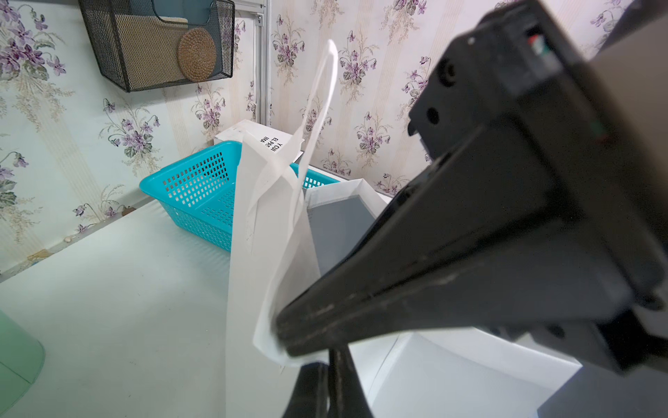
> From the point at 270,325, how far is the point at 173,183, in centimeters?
It comes to 52.3 centimeters.
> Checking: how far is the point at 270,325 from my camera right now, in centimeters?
It's roughly 8.5 centimeters from the lens.
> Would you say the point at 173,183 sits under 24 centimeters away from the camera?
no
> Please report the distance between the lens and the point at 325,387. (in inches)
I'd say 2.6 inches.
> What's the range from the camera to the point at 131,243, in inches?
Maybe 18.0 inches.
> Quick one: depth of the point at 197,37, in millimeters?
Its depth is about 478 millimeters.
